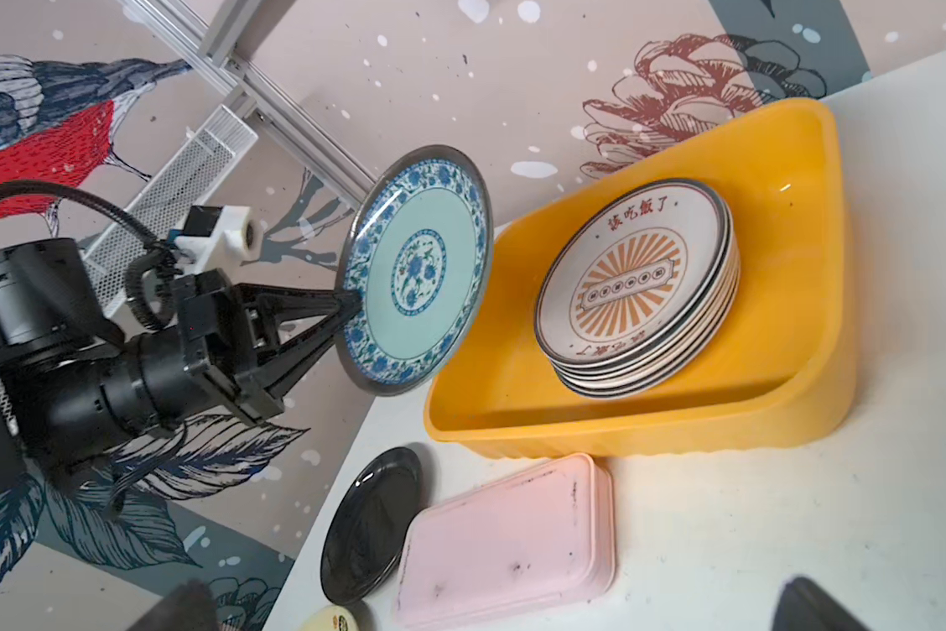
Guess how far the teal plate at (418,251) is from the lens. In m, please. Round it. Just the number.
0.37
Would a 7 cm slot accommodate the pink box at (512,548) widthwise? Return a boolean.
false
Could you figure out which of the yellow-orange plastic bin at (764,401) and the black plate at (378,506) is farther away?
black plate
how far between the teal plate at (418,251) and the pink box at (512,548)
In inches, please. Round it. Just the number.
8
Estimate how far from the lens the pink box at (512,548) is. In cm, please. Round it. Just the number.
40
